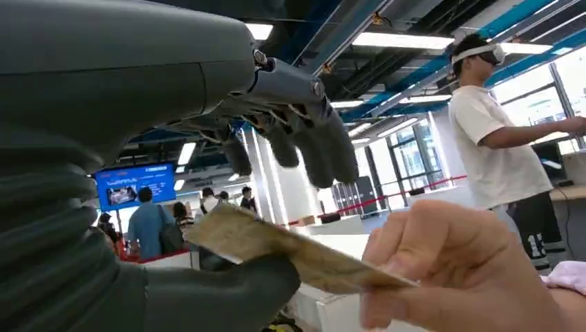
The distance from the camera to the spot at pixel 490,190 is 1.42 metres.
